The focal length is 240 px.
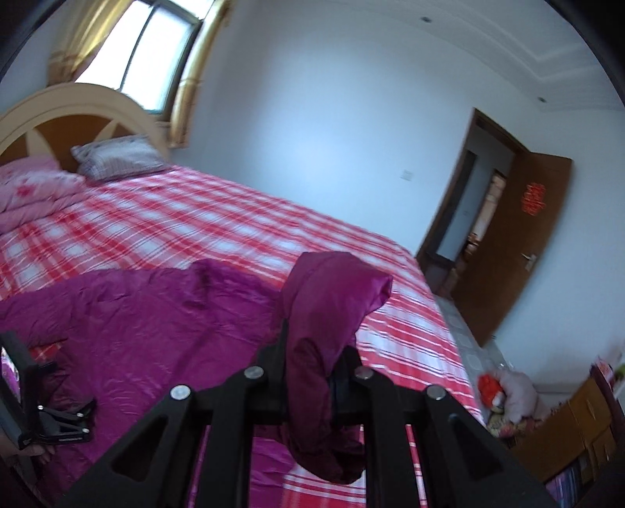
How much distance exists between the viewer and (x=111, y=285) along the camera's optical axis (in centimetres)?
35.4

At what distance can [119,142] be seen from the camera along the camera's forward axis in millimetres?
983

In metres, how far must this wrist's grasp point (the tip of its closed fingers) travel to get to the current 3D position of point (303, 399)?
0.058

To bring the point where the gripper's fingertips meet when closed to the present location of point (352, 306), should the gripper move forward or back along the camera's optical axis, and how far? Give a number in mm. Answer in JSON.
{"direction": "back", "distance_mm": 38}

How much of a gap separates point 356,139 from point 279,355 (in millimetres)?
2286

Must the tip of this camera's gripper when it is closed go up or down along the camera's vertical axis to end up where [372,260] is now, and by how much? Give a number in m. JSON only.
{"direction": "up", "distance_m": 0.063}

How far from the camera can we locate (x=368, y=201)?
218.8cm

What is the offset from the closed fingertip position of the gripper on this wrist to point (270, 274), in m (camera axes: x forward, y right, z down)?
(0.527, -0.096, -0.016)

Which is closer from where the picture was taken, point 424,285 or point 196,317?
point 196,317

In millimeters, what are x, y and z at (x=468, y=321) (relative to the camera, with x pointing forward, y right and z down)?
(2104, 1757, 586)

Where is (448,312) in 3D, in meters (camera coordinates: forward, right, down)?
(2.251, 1.562, 0.504)

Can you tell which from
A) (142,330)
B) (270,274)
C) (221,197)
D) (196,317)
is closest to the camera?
(142,330)

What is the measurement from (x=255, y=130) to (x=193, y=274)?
6.845 ft

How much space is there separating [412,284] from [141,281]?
91.6 centimetres

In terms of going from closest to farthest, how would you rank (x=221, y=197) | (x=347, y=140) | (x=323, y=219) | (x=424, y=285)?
(x=424, y=285), (x=221, y=197), (x=323, y=219), (x=347, y=140)

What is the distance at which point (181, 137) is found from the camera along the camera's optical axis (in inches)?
60.70

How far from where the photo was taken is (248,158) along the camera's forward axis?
2.159 m

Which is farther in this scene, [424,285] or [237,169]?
[237,169]

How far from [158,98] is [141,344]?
79.19 inches

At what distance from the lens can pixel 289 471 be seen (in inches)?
8.74

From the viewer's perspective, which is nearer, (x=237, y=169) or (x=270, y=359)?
(x=270, y=359)

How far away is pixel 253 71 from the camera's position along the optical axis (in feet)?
5.742

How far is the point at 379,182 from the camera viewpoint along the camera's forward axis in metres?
2.099

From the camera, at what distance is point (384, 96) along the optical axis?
1728 mm

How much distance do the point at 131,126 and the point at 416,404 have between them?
1825 millimetres

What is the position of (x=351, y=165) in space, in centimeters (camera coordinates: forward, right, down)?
(207.8, 43.1, -94.5)

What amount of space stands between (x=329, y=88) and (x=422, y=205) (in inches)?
56.96
